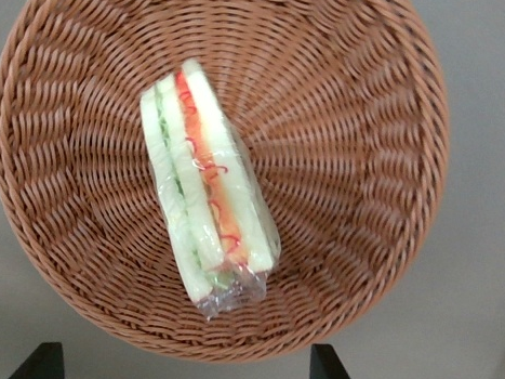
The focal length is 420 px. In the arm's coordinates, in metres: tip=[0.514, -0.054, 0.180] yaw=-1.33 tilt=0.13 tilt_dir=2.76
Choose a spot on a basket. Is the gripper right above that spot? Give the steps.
Basket: pixel (359, 81)
Where the gripper would land: (203, 295)
Error right in the image ≈ 0.097 m
Error up in the image ≈ 0.104 m
Image right, in the arm's axes = (cos(yaw), sin(yaw)) = (cos(-1.33), sin(-1.33)) = (0.238, -0.971)
Image up, in the arm's axes = (-sin(yaw), cos(yaw)) = (0.971, 0.238)
Move = error right * image right + error up * image up = 0.097 * (0.238, -0.971) + 0.104 * (0.971, 0.238) = (0.124, -0.069) m
Target = tip + move = (0.514, -0.054) + (0.124, -0.069) = (0.638, -0.123) m
Distance to move = sqrt(0.124^2 + (-0.069)^2) = 0.142 m
Lined up (within 0.02 m)? 0.142 >= 0.02, so no
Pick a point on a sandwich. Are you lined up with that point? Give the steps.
Sandwich: pixel (207, 204)
Where the gripper would land: (203, 295)
Error right in the image ≈ 0.001 m
Error up in the image ≈ 0.041 m
Image right, in the arm's axes = (cos(yaw), sin(yaw)) = (cos(-1.33), sin(-1.33)) = (0.238, -0.971)
Image up, in the arm's axes = (-sin(yaw), cos(yaw)) = (0.971, 0.238)
Move = error right * image right + error up * image up = 0.001 * (0.238, -0.971) + 0.041 * (0.971, 0.238) = (0.040, 0.009) m
Target = tip + move = (0.514, -0.054) + (0.040, 0.009) = (0.554, -0.045) m
Distance to move = sqrt(0.040^2 + 0.009^2) = 0.041 m
Lined up (within 0.02 m)? 0.041 >= 0.02, so no
